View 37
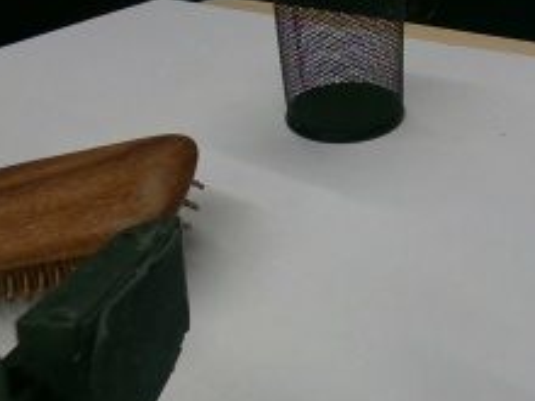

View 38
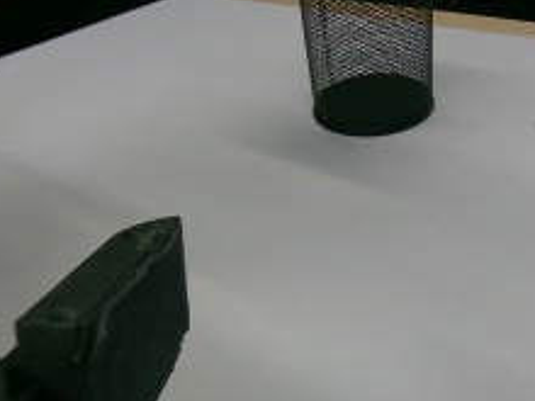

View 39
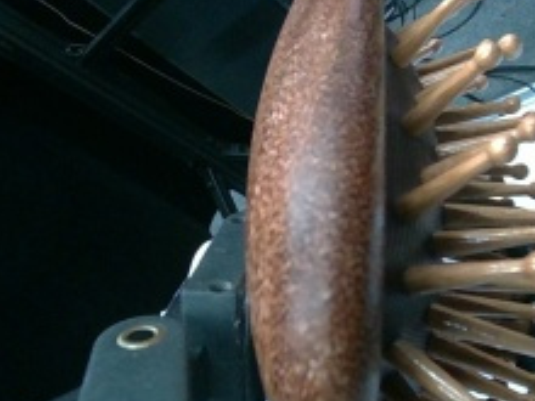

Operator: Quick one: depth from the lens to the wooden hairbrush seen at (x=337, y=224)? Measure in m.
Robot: ~0.06 m.
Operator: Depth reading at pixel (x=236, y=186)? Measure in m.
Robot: ~1.74 m.
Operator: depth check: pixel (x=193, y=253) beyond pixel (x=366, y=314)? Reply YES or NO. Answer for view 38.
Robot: YES.
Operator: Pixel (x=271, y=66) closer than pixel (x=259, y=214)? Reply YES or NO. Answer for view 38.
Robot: NO.
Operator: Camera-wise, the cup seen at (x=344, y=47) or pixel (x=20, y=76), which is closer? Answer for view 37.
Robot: The cup seen at (x=344, y=47).
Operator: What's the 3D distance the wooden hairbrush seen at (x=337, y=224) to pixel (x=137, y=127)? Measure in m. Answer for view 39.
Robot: ~1.57 m.
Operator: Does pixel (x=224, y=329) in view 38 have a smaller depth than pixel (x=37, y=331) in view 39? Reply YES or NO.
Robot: YES.
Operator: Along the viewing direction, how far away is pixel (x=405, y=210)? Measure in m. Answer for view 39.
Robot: ~0.07 m.
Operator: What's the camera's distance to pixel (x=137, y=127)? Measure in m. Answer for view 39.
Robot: ~1.57 m.
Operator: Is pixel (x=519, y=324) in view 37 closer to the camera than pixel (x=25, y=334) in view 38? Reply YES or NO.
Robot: NO.
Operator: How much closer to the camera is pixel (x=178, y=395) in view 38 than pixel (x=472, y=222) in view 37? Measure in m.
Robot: 0.05 m.
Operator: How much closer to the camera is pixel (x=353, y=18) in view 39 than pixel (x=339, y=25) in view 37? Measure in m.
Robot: 0.23 m.
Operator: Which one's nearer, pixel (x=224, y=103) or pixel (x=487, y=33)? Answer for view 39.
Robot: Pixel (x=487, y=33).
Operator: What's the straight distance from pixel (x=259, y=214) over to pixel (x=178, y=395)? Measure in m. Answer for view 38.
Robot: ~0.11 m.
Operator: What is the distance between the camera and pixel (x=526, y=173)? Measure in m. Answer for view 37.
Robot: ~0.28 m.
